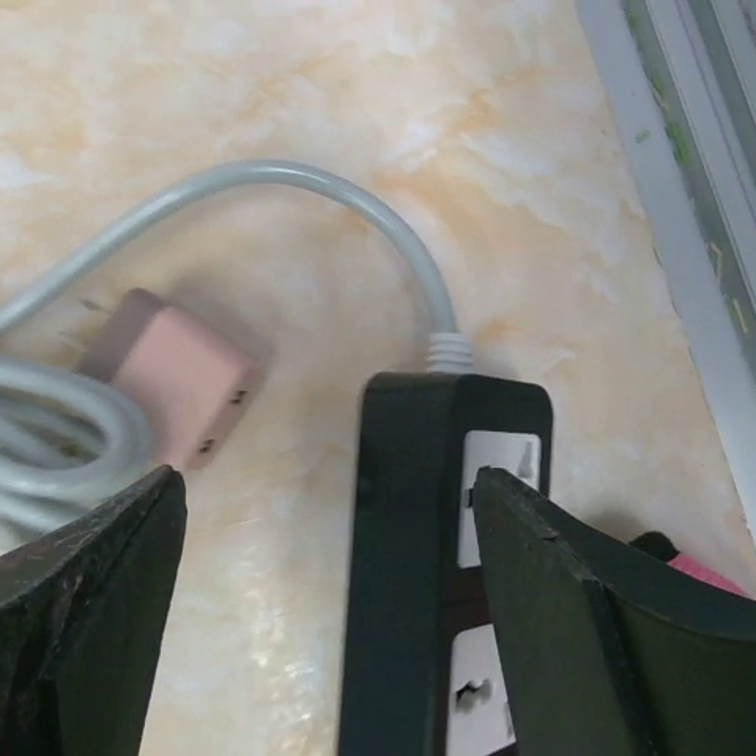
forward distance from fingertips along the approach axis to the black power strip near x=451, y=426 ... 1.5 centimeters
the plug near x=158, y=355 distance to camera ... 20.5 centimeters
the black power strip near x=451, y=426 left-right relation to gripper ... right
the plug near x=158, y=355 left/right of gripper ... left
